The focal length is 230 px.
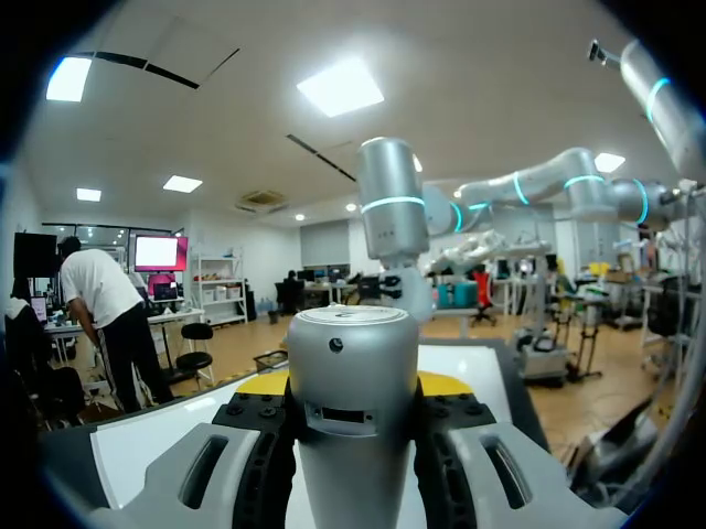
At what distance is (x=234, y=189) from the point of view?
3.53 meters

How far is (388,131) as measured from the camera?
2354mm

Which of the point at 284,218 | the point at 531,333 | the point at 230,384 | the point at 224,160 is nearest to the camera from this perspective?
the point at 230,384

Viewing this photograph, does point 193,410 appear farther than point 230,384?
No

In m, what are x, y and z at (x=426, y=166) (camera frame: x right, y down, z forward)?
(1.052, -1.649, 3.269)

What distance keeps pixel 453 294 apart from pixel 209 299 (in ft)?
14.54

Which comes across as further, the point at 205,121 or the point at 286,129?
the point at 286,129

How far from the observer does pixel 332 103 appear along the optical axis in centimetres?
172.0

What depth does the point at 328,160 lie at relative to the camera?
9.930ft

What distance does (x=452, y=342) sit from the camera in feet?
2.51

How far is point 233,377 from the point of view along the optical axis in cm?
202.3

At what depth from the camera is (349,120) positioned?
2.12 m

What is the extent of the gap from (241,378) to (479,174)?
4168 mm

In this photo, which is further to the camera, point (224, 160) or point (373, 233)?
point (224, 160)

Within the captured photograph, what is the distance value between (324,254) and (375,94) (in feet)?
14.70

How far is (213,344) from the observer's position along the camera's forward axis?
304.3cm

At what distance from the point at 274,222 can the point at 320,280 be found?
1.92 meters

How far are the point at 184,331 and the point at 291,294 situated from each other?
4311mm

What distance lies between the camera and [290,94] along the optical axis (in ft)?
5.22

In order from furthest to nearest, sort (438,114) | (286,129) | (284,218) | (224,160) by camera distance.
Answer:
(284,218)
(224,160)
(286,129)
(438,114)

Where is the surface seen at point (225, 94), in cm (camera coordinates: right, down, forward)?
(-119.0, -160.1, 136.9)

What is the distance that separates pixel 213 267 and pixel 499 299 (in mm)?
6160

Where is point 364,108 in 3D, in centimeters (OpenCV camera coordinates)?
(5.9, -164.1, 191.5)
